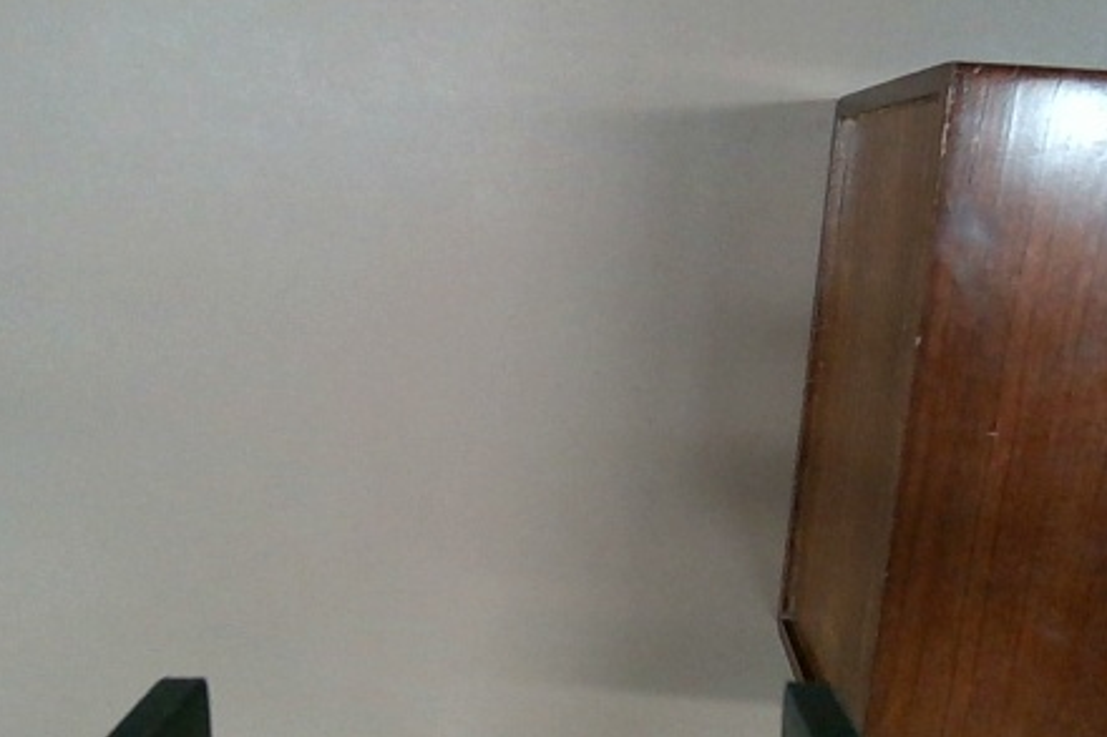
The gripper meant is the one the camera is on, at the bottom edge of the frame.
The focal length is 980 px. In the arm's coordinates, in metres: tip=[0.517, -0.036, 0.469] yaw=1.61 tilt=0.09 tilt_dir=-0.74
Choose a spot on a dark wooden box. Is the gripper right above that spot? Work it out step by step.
Dark wooden box: pixel (1070, 574)
Where the gripper would land: (588, 349)
Gap right in the image ~ 0.216 m
Gap up in the image ~ -0.073 m
Image right, in the arm's axes = (cos(yaw), sin(yaw)) = (cos(1.61), sin(1.61)) = (-0.039, 0.999)
Image up, in the arm's axes = (-sin(yaw), cos(yaw)) = (-0.999, -0.039)
Move = gap right * image right + gap up * image up = 0.216 * (-0.039, 0.999) + (-0.073) * (-0.999, -0.039) = (0.065, 0.219) m
Goal = tip + move = (0.517, -0.036) + (0.065, 0.219) = (0.582, 0.183) m
Length of the move = sqrt(0.065**2 + 0.219**2) = 0.228 m
Lined up (within 0.02 m)? 0.228 >= 0.02, so no
